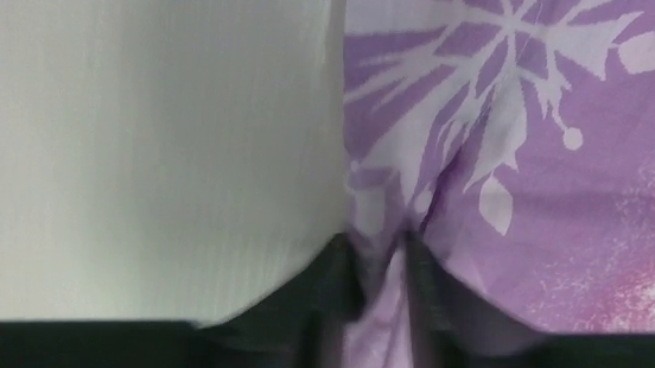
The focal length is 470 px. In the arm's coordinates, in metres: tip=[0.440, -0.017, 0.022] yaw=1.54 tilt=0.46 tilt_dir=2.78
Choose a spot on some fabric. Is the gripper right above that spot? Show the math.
Fabric: pixel (547, 50)
Where the gripper would land: (375, 244)
Offset right in the picture ≈ 0.043 m
Offset up in the picture ≈ 0.061 m
Picture right, in the arm's axes = (cos(yaw), sin(yaw)) = (cos(1.54), sin(1.54)) = (0.031, 1.000)
Picture up, in the arm's axes = (-sin(yaw), cos(yaw)) = (-1.000, 0.031)
Move = offset right · picture right + offset up · picture up = 0.043 · (0.031, 1.000) + 0.061 · (-1.000, 0.031) = (-0.060, 0.045) m
Goal = tip + move = (0.440, -0.017) + (-0.060, 0.045) = (0.380, 0.028) m
Length of the move = √((-0.060)² + 0.045²) = 0.075 m
Lined up (within 0.02 m)? 0.075 ≥ 0.02, so no
